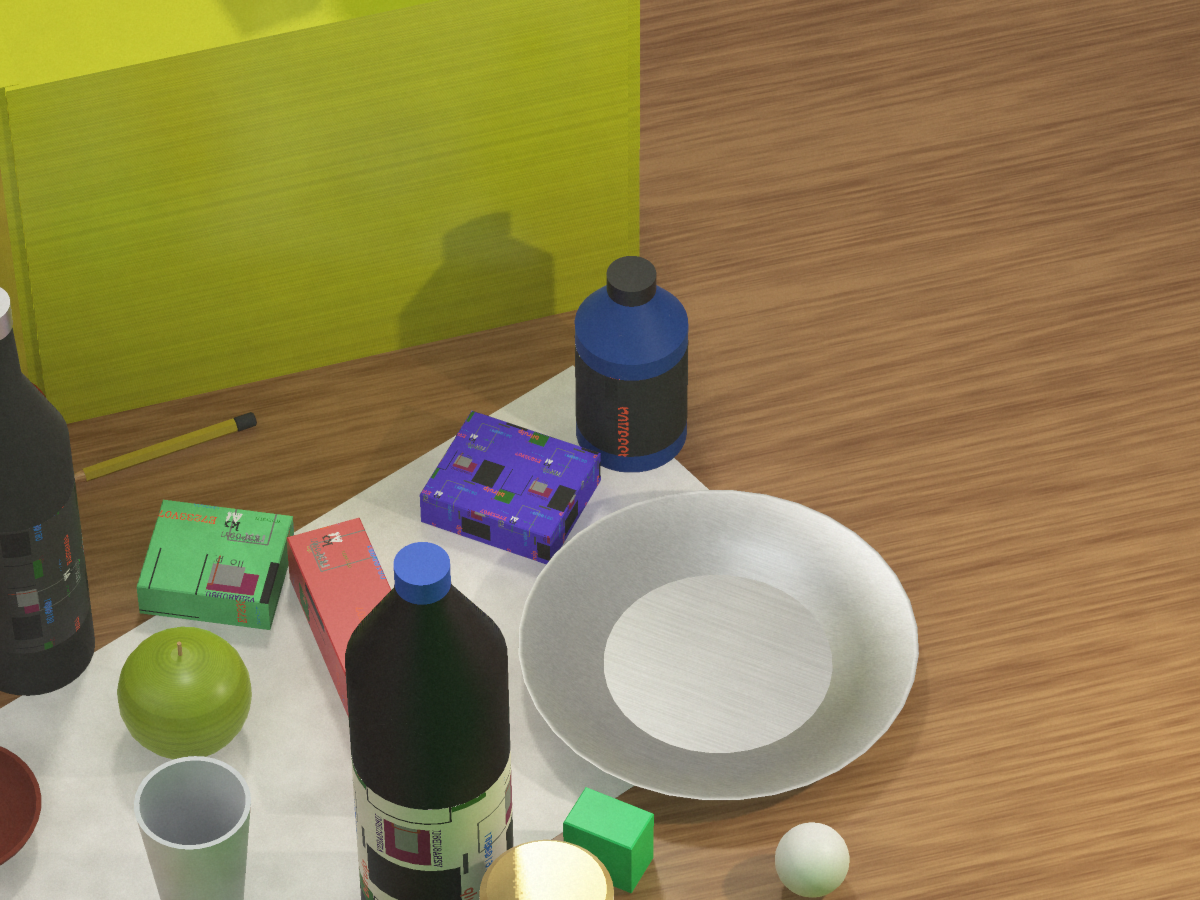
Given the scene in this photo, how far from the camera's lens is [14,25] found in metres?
2.934

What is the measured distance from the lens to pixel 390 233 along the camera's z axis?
3.080 m

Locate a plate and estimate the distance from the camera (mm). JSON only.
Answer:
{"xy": [718, 645], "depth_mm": 2993}

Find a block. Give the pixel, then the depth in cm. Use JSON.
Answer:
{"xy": [612, 835], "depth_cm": 285.1}

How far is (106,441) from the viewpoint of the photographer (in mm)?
3109

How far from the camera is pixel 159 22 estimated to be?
293.5cm

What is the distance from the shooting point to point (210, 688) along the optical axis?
289.6 cm

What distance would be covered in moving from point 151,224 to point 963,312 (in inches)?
20.87

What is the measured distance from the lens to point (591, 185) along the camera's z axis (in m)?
3.101

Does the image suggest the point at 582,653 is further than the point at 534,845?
Yes

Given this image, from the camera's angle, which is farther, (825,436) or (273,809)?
(825,436)

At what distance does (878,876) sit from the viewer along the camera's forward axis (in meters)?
2.885

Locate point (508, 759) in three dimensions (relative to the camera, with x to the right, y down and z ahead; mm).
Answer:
(-50, 170, 2746)

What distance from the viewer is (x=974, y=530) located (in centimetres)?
305.8

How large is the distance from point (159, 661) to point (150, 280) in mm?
270

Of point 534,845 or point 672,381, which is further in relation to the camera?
point 672,381

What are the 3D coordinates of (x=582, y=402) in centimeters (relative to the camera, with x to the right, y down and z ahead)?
(-1.1, -2.9, 306.7)

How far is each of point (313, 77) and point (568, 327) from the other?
294 mm

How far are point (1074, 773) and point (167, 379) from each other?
623 millimetres
